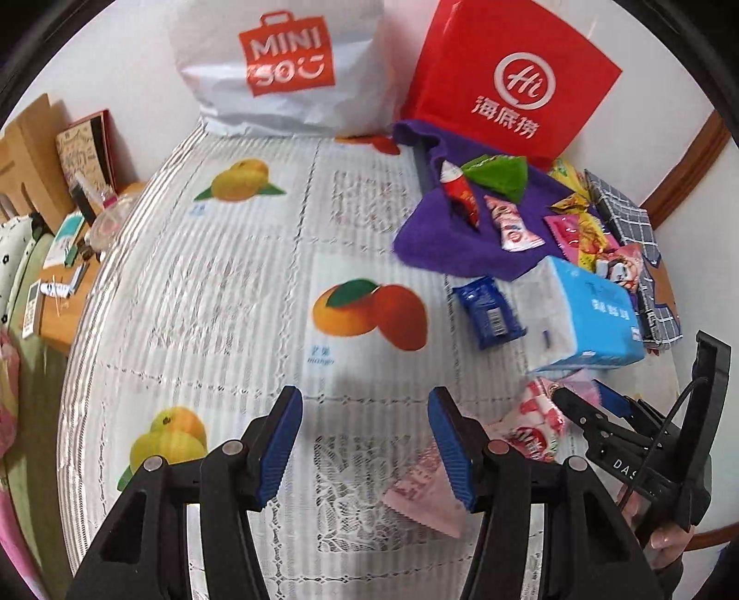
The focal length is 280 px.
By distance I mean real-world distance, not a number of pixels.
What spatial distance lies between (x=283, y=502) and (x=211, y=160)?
12.50 inches

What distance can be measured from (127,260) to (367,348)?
212 mm

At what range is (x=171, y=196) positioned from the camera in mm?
207

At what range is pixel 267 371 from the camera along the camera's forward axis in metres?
0.167

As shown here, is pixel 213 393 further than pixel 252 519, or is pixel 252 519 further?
pixel 213 393

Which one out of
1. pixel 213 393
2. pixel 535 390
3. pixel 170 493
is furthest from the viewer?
pixel 535 390

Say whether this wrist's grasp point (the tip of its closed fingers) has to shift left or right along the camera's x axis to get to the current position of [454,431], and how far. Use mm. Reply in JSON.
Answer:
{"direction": "right", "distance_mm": 30}

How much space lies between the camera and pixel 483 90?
23.8cm

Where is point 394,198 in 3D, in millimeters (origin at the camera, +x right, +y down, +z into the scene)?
(29, -120, 259)

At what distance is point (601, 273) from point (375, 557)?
0.359 meters

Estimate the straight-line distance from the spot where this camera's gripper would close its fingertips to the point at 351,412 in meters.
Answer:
0.043

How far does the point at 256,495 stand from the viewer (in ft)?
0.203

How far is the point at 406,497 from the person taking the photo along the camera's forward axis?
0.473 ft

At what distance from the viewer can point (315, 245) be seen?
21.3cm

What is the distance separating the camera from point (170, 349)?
15.6 centimetres

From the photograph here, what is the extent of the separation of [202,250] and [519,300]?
27.4 centimetres

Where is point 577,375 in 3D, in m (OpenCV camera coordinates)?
(0.202, 0.051, 0.211)

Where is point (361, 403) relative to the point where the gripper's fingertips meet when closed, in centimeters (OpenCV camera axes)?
(-0.2, 1.6, 4.1)

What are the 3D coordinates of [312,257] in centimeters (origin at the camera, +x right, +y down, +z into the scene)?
(-3.9, -4.8, 20.8)

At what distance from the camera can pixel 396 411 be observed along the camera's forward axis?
0.568 feet

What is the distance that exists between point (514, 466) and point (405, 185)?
0.278 meters

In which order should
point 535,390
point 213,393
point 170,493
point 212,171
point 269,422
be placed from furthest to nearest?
point 212,171 > point 535,390 > point 213,393 > point 269,422 > point 170,493

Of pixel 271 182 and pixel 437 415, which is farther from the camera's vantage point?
pixel 271 182

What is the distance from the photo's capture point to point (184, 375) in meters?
0.151

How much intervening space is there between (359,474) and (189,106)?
1.897 feet

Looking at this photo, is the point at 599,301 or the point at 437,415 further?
the point at 599,301

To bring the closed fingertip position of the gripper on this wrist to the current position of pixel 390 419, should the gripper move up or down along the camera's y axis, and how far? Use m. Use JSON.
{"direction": "down", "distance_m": 0.027}
